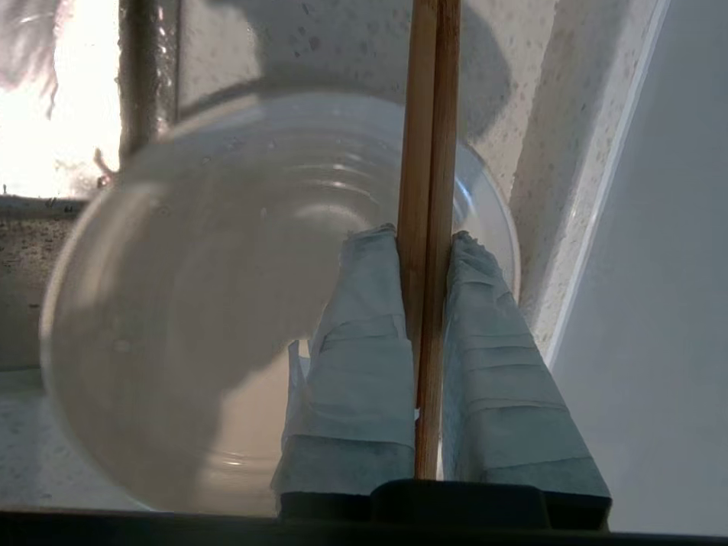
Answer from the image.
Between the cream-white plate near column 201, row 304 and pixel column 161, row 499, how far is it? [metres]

0.086 m

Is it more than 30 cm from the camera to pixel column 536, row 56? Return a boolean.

false

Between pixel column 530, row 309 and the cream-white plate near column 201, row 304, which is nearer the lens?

the cream-white plate near column 201, row 304

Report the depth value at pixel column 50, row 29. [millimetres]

174 mm

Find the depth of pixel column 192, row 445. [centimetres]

22.9 cm

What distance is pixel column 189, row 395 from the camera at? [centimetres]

22.3 cm

